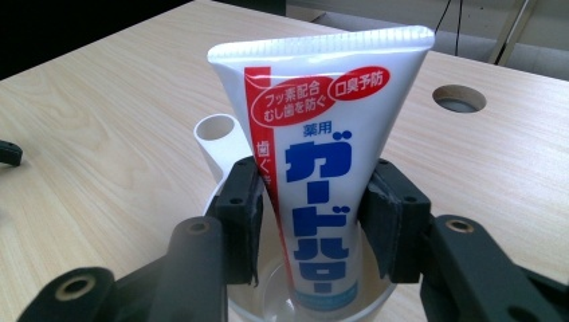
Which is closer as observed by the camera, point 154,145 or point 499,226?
point 499,226

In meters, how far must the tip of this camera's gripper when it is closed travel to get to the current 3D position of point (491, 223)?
0.168

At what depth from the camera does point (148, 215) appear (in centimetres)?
23.7

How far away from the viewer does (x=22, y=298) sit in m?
0.201

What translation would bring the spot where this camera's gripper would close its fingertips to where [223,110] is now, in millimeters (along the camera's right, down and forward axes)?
(-76, -66, 215)

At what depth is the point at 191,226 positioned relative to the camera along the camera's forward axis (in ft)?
0.224

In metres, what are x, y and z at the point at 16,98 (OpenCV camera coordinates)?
(-0.370, -0.088, 0.401)

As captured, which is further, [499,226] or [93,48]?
[93,48]

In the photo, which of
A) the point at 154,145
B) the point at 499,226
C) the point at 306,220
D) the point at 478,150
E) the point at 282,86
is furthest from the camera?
the point at 154,145

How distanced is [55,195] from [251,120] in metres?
0.280

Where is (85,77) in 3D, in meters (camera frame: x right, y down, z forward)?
(-0.290, -0.124, 0.424)

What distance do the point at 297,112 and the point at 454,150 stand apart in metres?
0.234

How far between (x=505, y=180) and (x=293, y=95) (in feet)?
0.772

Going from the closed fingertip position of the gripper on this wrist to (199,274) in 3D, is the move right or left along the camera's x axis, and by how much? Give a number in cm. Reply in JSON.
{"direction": "left", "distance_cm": 2.5}

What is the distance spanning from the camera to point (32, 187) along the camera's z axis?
0.906ft

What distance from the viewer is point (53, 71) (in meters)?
0.447

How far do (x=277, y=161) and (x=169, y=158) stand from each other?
23.0 cm

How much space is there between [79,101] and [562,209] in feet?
1.663

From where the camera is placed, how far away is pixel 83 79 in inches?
16.43

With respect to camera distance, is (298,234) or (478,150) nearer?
(298,234)

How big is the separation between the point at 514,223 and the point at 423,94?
0.161 metres

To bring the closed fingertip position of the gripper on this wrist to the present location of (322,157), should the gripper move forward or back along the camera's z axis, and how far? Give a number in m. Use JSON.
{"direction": "back", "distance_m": 0.035}

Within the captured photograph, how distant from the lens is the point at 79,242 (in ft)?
0.745

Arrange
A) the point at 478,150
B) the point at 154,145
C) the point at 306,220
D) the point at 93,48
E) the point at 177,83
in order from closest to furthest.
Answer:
the point at 306,220, the point at 478,150, the point at 154,145, the point at 177,83, the point at 93,48

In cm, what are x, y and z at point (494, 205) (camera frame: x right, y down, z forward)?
(15.5, 3.2, 21.2)

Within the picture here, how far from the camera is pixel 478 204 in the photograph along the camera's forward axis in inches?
8.41

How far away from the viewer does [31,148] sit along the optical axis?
12.57 inches
